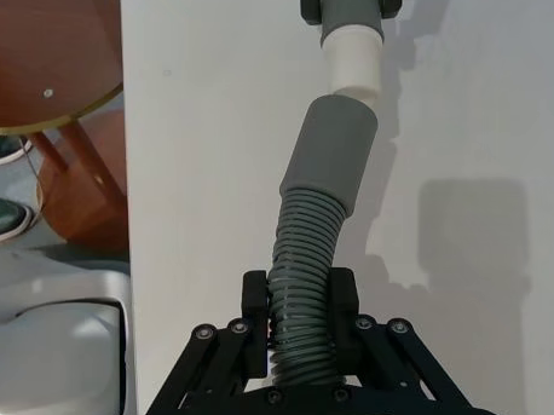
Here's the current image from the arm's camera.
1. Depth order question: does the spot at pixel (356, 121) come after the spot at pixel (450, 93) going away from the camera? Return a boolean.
False
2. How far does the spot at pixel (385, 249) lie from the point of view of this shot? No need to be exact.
21 centimeters.
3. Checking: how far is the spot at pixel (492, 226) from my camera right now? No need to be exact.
20 centimeters.
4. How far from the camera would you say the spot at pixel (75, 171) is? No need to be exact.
94 centimeters.
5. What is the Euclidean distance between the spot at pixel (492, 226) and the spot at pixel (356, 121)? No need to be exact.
8 centimeters.
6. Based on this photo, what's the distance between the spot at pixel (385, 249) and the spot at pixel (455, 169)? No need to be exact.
5 centimeters.
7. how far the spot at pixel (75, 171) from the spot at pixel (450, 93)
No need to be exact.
85 centimeters.
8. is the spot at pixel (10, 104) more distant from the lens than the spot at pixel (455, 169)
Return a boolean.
True
